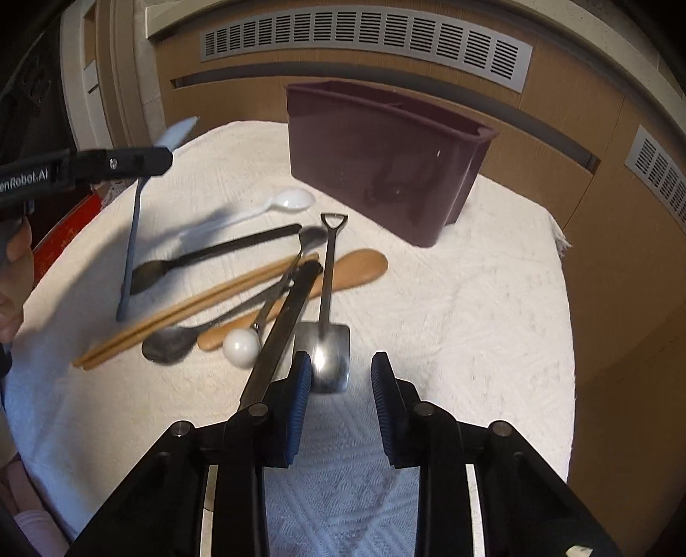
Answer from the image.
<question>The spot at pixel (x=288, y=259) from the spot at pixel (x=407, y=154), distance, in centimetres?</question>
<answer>Approximately 11.5 cm.</answer>
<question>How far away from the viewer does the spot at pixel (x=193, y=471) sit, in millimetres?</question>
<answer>Around 51 mm.</answer>
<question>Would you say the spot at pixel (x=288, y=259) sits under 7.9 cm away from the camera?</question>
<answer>Nope.</answer>
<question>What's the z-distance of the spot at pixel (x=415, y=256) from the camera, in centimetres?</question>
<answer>20.6 cm.</answer>
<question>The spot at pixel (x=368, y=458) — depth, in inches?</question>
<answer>That's 4.6 in.</answer>
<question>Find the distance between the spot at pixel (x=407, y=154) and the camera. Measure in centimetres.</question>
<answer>16.2 cm.</answer>
